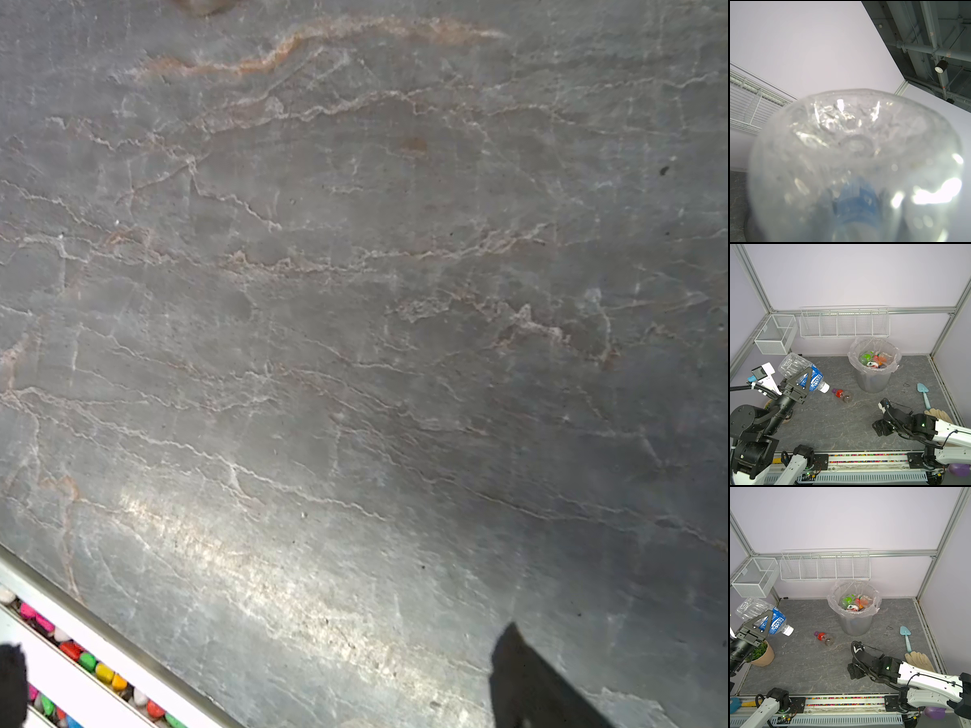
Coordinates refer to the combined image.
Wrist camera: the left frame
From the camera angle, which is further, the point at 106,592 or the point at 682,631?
the point at 106,592

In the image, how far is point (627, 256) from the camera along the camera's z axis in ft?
0.777

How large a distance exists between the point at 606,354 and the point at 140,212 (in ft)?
0.712

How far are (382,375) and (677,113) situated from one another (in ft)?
0.485

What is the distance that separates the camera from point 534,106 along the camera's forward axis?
0.811 ft

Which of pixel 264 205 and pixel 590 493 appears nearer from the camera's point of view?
pixel 590 493

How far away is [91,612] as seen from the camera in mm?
242

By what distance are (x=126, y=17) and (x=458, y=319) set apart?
230 mm

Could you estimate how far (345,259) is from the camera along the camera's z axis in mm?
248

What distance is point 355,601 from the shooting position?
23.2 centimetres

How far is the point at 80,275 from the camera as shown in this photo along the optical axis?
26.1 cm

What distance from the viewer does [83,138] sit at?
0.270 metres

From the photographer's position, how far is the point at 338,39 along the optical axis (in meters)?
0.260

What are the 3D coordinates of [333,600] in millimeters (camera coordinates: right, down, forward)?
(-15, 93, 232)

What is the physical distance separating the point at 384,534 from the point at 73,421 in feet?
0.524

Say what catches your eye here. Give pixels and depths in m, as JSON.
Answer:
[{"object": "table", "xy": [399, 273], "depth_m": 0.245}]

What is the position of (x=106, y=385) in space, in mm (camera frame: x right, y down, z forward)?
(-129, 10, 253)
